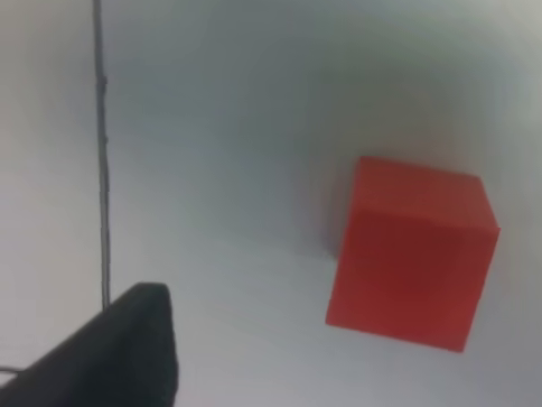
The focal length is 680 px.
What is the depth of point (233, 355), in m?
0.248
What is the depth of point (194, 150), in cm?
21.9
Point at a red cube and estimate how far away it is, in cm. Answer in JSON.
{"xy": [414, 249], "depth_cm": 18.4}
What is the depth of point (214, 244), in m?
0.232
